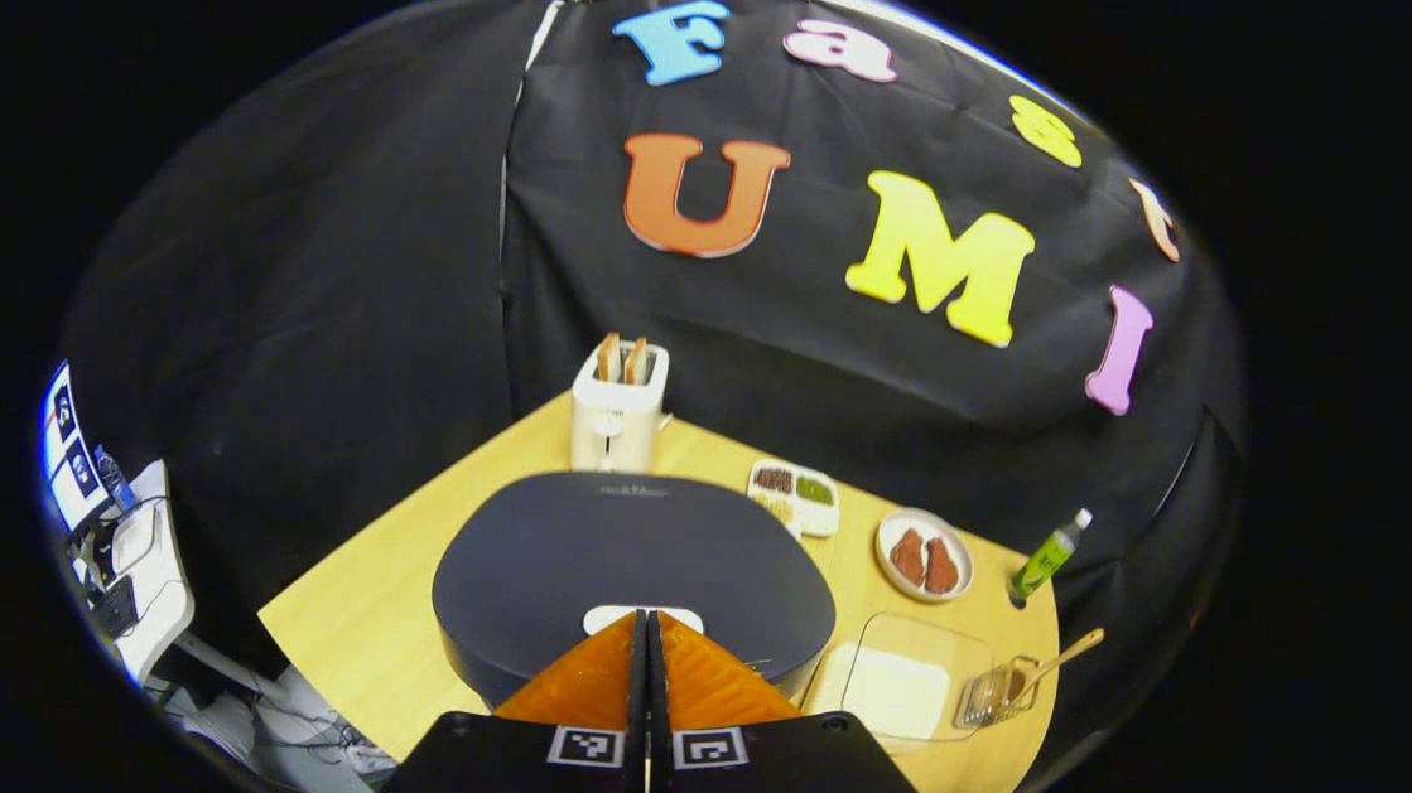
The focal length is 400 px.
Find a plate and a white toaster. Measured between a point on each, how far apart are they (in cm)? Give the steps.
Plate: at (901, 520), depth ≈ 55.8 cm
White toaster: at (616, 406), depth ≈ 47.5 cm
Gap in the image plane ≈ 47.7 cm
Depth gap = 55.8 − 47.5 = 8.3 cm
Straight-line distance = √(gap in the image plane² + depth gap²) = √(47.7² + 8.3²) = 48.4 cm
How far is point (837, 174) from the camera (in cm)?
47.0
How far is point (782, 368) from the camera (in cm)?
70.3
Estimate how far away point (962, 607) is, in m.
0.417
